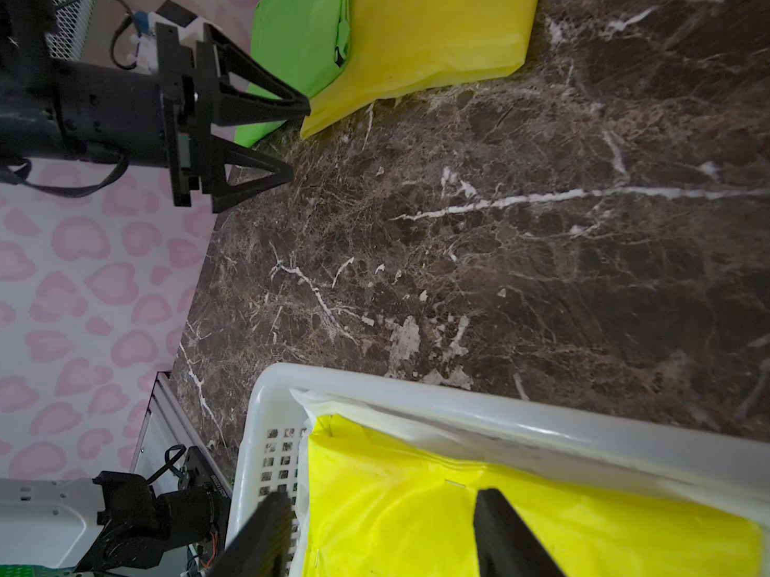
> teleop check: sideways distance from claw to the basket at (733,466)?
Something like 107 mm to the right.
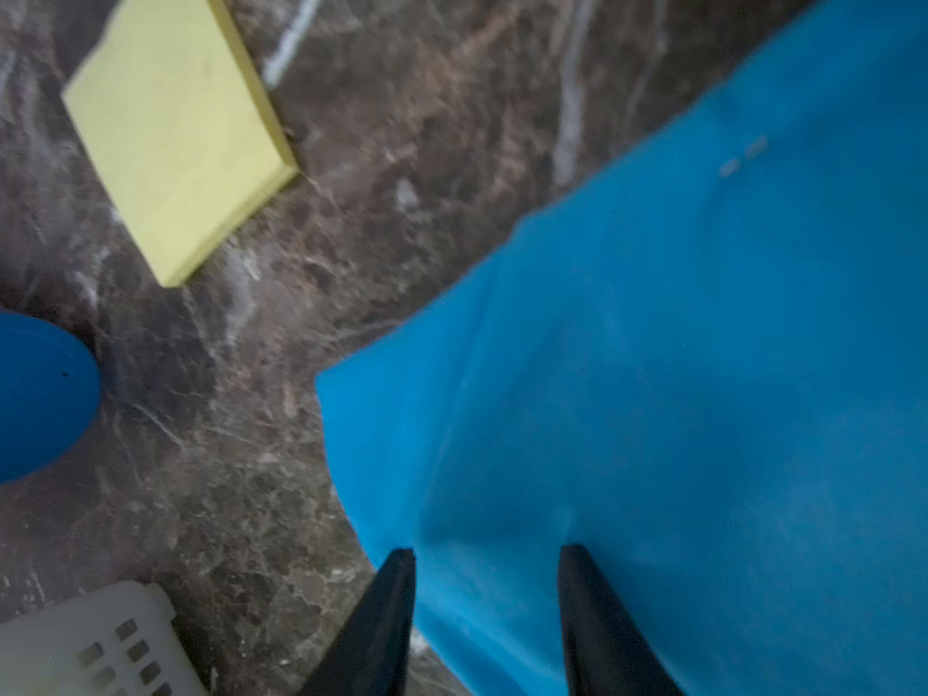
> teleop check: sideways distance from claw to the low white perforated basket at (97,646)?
Something like 167 mm to the left.
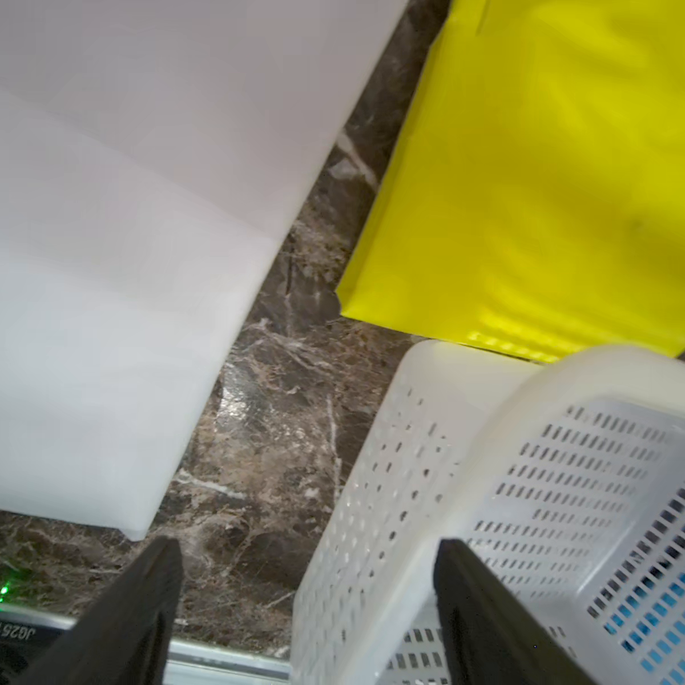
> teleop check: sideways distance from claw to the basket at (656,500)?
Something like 273 mm to the right.
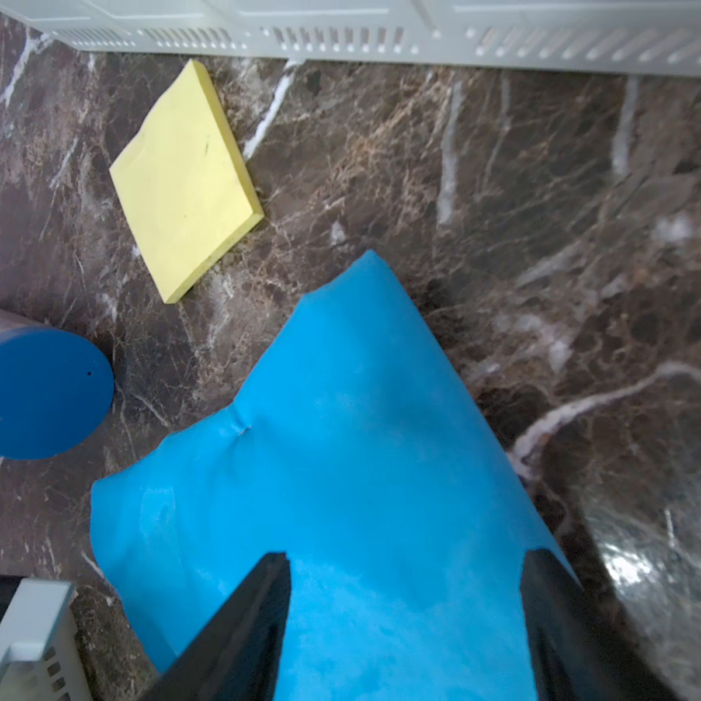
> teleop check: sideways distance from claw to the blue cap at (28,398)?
Something like 199 mm to the left.
